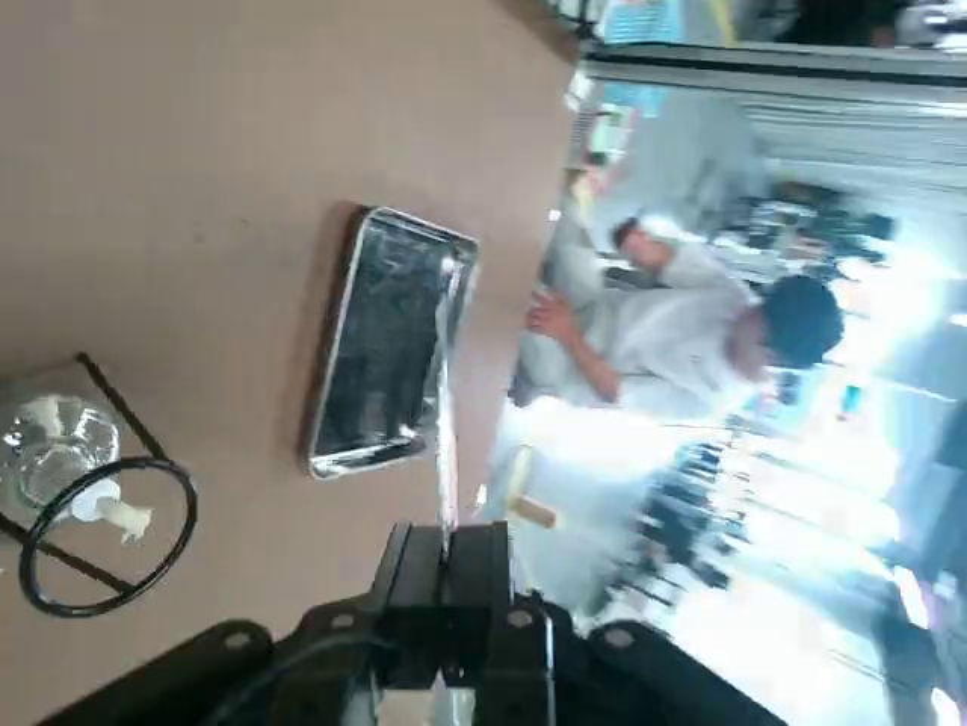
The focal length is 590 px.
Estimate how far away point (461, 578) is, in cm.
11.8
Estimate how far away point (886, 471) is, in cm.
516.4
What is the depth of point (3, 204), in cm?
30.4
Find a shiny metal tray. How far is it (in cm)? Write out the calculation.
Pixel: (411, 268)
Endpoints: (356, 471), (421, 219)
Size in the image = √((421 − 356)² + (471 − 219)²) = 260 px
Physical size ≈ 26.9 cm
Depth = focal length × physical size / size in the image = 590 × 26.9 / 260 = 61.0 cm
